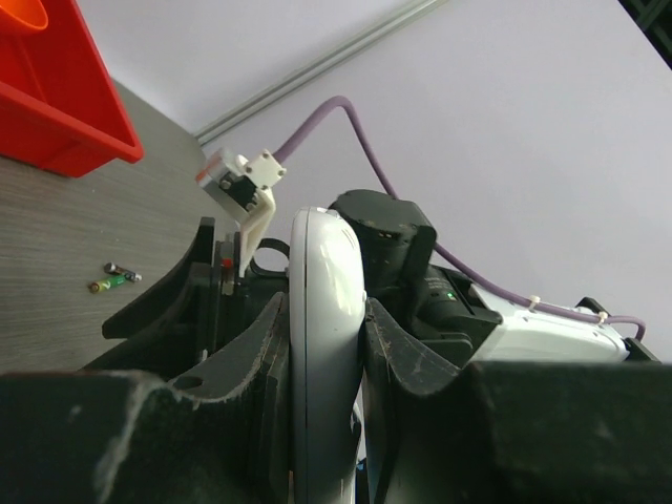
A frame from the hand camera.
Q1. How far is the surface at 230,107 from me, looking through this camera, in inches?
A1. About 36.8 inches from the camera.

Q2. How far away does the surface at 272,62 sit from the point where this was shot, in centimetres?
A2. The surface at 272,62 sits about 87.5 centimetres away.

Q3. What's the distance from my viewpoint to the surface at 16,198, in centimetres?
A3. The camera is 35.5 centimetres from the surface at 16,198.

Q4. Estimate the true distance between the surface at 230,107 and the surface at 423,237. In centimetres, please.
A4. roughly 80.0 centimetres

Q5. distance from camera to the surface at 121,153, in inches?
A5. 16.0 inches or so.

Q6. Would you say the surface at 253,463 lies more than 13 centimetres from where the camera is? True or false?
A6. False.

